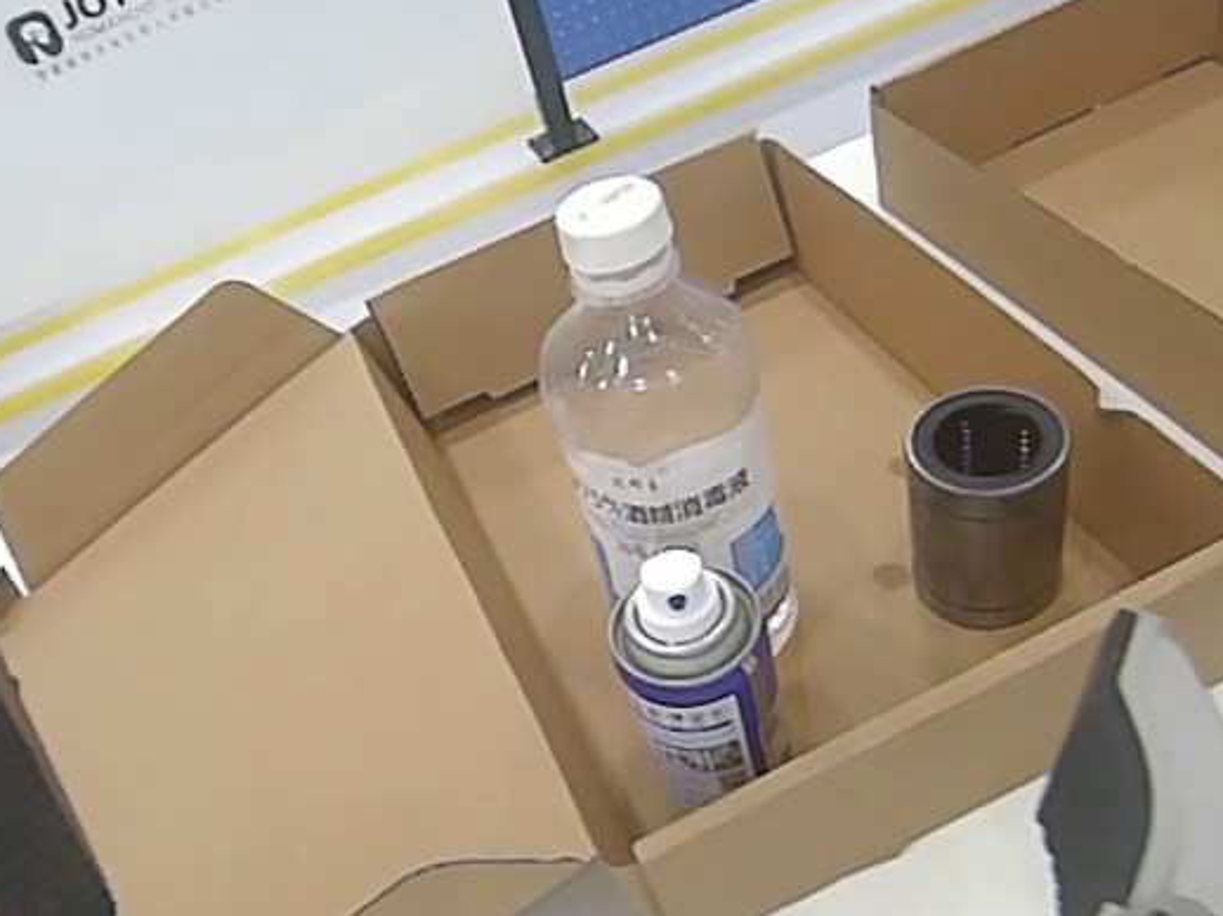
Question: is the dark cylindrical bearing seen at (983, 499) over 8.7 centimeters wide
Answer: no

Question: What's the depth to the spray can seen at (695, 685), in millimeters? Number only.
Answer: 306

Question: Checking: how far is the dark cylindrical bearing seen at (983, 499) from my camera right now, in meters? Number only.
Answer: 0.351

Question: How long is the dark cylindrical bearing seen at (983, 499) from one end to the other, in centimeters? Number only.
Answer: 8.2

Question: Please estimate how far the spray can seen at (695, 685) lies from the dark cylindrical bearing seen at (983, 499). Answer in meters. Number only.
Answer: 0.119

